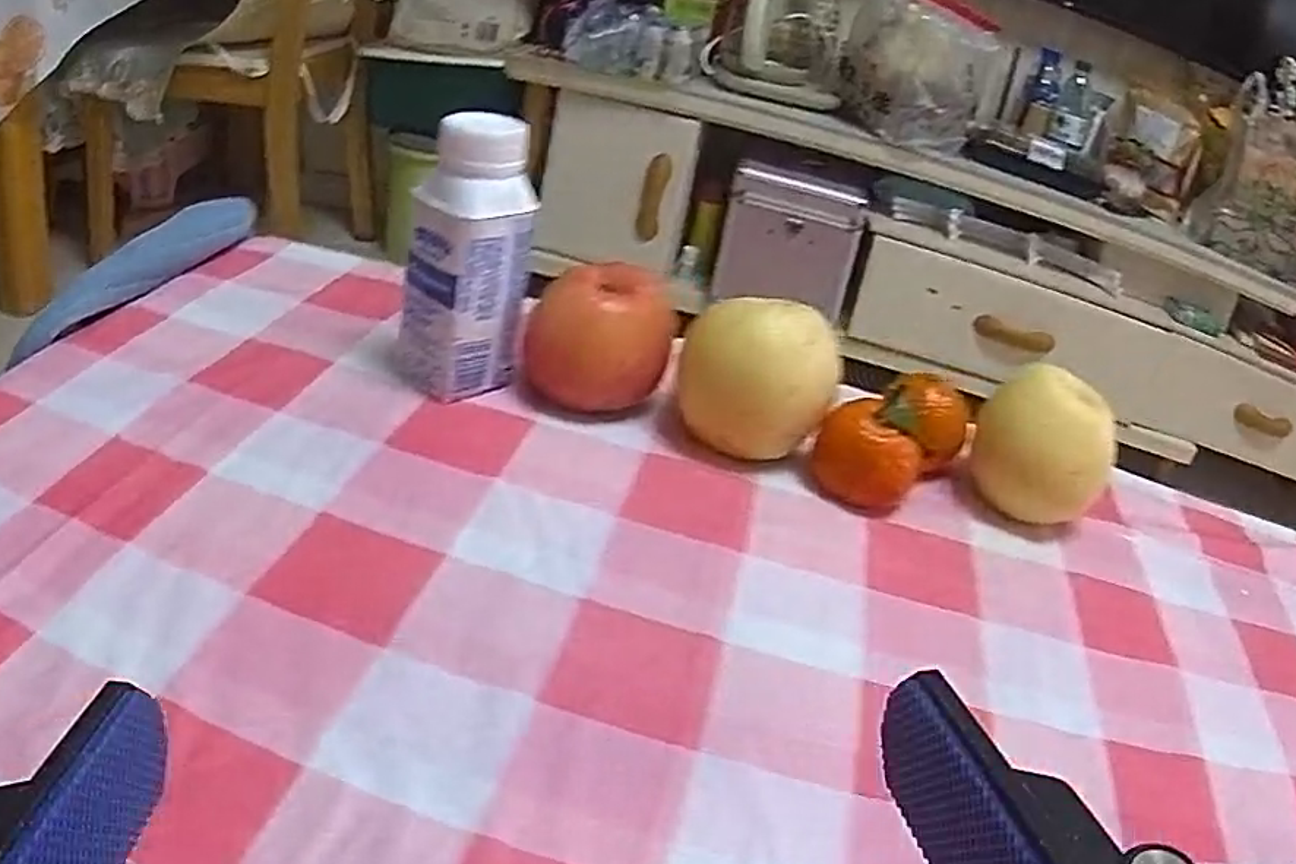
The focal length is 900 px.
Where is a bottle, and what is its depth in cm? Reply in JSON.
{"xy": [467, 269], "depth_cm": 40.7}
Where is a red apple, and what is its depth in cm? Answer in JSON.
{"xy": [597, 334], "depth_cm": 42.9}
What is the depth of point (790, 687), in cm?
31.1
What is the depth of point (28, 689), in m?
0.257
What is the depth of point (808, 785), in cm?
27.3
